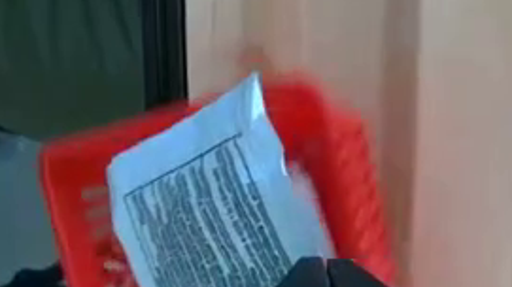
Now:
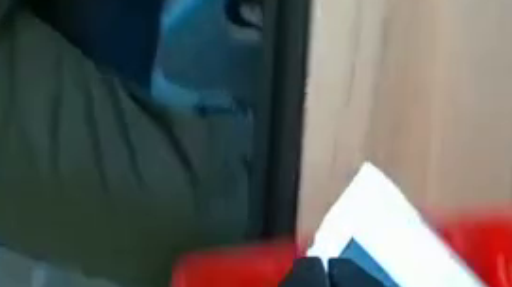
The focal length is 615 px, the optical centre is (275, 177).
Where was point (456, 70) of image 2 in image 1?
out of view
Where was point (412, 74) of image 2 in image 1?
out of view
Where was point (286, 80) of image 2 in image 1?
out of view
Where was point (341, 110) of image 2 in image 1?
out of view
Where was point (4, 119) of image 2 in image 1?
[3, 20]
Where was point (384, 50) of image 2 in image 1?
out of view
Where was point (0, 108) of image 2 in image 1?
out of view
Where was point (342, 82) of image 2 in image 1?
out of view
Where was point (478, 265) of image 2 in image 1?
[293, 138]
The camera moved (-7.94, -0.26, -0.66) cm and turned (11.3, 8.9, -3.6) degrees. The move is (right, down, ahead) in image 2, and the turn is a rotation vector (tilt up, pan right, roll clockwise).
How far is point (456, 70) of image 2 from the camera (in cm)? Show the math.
Same point in image 1: out of view, so can't triangulate
Depth by eye ≈ 22.3 cm
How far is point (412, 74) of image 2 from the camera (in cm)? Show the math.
Same point in image 1: out of view, so can't triangulate
Depth by eye ≈ 22.7 cm
